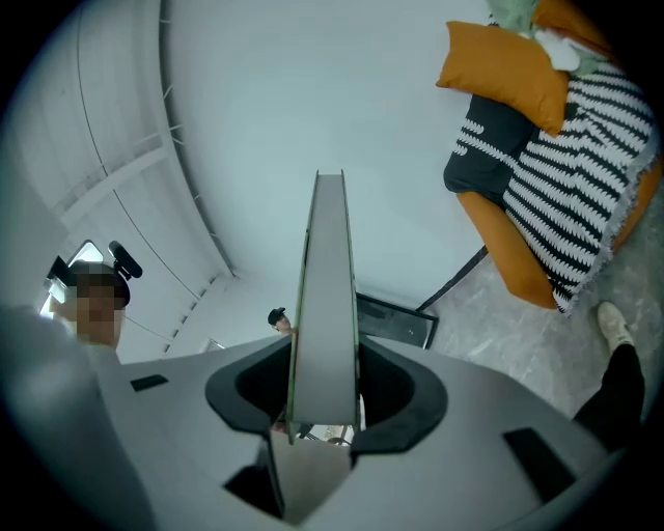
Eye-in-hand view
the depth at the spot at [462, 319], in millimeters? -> Looks like 1034 millimeters.
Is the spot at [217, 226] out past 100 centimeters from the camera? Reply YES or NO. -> YES.
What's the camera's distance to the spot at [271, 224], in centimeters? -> Approximately 133.5 centimeters.
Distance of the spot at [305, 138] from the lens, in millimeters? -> 729 millimeters or so.
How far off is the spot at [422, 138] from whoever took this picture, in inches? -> 22.2 inches from the camera.
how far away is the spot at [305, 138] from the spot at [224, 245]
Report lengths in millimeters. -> About 1819 millimeters apart.
